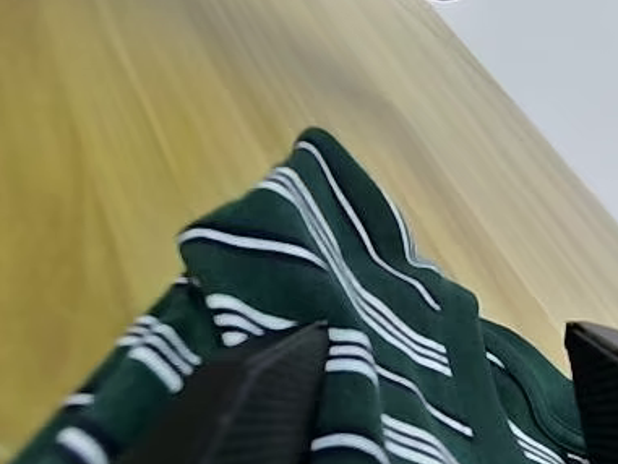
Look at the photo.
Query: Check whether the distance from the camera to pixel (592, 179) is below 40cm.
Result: no
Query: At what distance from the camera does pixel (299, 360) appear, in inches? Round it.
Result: 3in
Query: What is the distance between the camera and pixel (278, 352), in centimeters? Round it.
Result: 8cm
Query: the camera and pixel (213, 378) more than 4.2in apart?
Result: no
